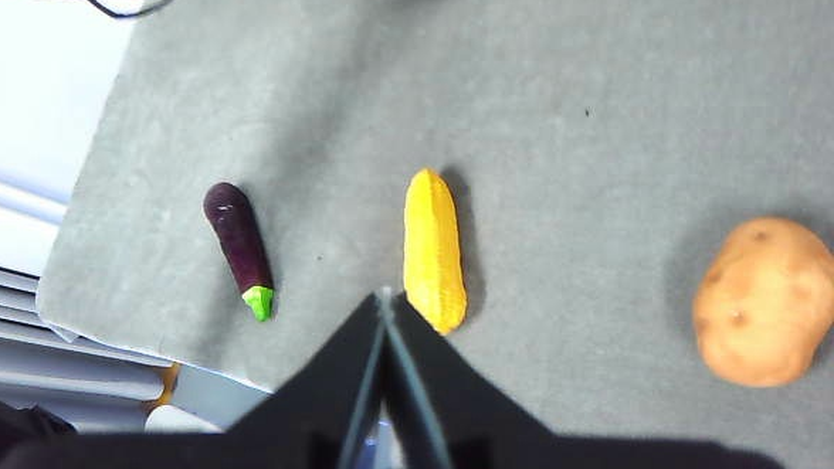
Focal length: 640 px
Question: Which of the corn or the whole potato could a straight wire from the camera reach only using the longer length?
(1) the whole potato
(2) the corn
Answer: 2

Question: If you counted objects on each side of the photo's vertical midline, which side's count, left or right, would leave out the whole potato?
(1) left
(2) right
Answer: 1

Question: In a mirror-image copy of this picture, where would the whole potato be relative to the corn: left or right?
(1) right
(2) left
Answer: 2

